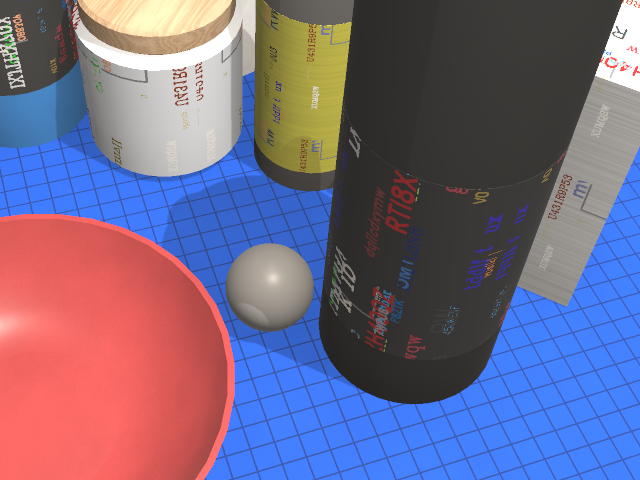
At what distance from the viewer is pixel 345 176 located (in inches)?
15.25

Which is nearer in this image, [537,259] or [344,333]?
[344,333]

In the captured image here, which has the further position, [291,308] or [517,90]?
[291,308]

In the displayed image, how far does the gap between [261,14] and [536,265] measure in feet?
0.603

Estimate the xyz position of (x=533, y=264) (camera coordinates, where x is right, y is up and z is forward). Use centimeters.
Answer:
(10.7, -1.2, 50.0)

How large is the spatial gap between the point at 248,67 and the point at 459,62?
31.1 centimetres

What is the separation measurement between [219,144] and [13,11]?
126mm

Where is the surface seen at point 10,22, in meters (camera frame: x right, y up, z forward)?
(-0.153, 0.107, 0.490)

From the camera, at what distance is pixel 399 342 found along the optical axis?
0.432 m

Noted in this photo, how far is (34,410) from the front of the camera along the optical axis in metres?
0.453

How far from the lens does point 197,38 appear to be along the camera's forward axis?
0.480 meters

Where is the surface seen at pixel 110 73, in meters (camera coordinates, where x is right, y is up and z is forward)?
(-0.103, 0.082, 0.490)

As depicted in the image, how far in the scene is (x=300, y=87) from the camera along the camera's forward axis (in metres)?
0.490

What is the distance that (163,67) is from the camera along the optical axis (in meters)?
0.482

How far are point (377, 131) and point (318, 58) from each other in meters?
0.136

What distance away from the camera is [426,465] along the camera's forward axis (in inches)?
17.82

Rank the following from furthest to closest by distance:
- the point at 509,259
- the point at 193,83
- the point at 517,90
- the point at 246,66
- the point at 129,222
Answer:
1. the point at 246,66
2. the point at 129,222
3. the point at 193,83
4. the point at 509,259
5. the point at 517,90

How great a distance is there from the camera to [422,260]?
38.5cm

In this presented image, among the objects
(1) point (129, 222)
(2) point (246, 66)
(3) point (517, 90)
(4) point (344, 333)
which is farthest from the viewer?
(2) point (246, 66)

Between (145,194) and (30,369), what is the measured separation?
12.1 centimetres

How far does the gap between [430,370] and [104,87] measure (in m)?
0.215

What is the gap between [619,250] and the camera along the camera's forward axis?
0.538 m

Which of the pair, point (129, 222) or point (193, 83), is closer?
point (193, 83)
